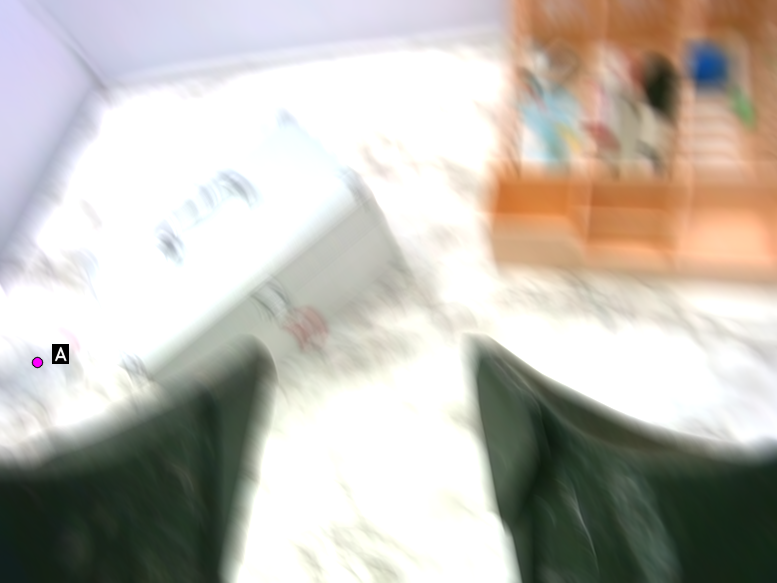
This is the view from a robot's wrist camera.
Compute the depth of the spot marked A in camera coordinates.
I'd estimate 63.2 cm.

